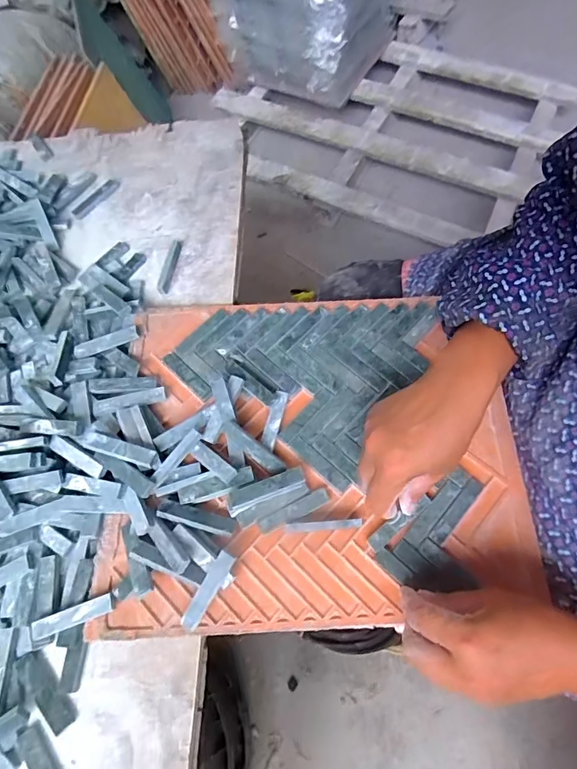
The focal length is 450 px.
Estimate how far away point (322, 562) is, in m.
0.390
